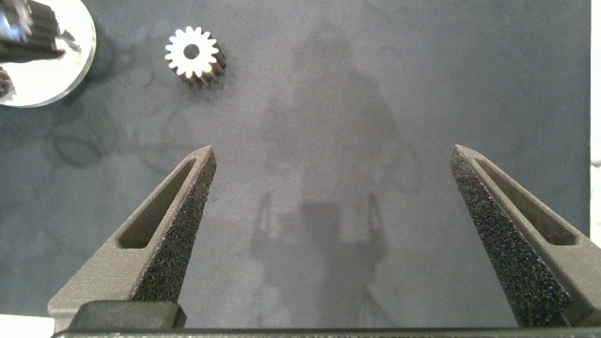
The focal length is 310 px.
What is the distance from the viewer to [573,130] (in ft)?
1.022

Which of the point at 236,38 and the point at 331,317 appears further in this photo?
the point at 236,38

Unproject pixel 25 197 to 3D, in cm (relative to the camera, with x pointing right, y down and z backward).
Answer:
(-27.8, 2.8, -30.2)

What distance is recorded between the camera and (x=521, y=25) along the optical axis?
0.320 meters

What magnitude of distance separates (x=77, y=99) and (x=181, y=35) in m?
0.132

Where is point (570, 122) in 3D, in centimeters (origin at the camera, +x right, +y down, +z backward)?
(27.4, -4.8, -31.2)

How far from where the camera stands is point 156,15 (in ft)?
1.043

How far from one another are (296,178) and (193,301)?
15.5 cm

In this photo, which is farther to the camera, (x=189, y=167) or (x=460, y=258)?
(x=460, y=258)

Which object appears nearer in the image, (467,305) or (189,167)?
(189,167)

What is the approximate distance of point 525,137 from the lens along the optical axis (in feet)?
1.018

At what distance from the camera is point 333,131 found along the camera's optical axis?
0.309 metres

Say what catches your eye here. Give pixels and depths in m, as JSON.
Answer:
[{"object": "dark mat", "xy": [394, 84], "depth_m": 0.314}, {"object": "larger gear", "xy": [195, 56], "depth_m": 0.293}]

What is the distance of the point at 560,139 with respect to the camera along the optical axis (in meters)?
0.311

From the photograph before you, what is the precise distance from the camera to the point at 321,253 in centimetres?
29.9

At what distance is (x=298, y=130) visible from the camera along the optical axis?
30.9 centimetres

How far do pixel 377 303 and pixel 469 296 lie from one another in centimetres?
9.0

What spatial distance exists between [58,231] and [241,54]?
254 millimetres
